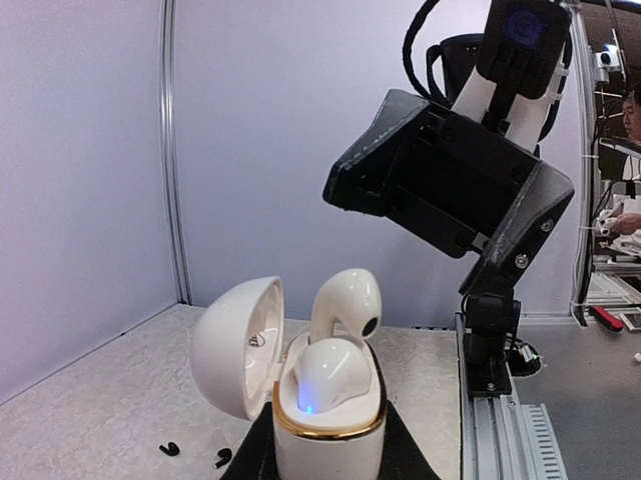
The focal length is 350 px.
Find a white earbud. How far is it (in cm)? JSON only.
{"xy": [333, 372], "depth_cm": 6.1}
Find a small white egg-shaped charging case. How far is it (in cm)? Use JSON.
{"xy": [241, 365], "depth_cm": 7.5}
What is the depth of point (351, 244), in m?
0.800
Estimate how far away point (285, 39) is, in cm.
73.8
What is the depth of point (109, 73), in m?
0.664
